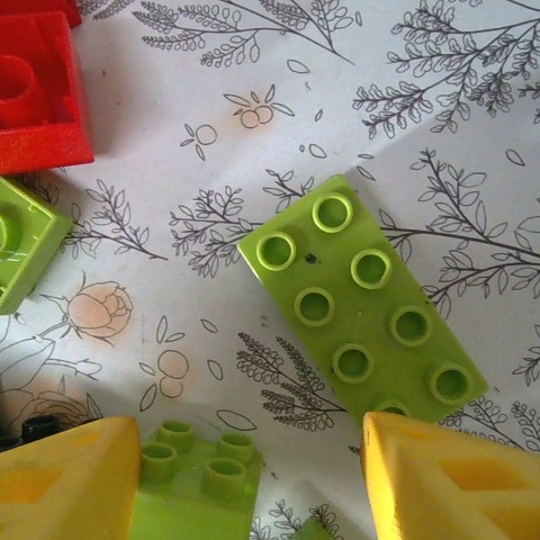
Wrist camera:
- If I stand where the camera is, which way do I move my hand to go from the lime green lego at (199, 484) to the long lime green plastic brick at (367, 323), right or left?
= right
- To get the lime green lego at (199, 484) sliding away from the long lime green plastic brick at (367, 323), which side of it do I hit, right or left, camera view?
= right
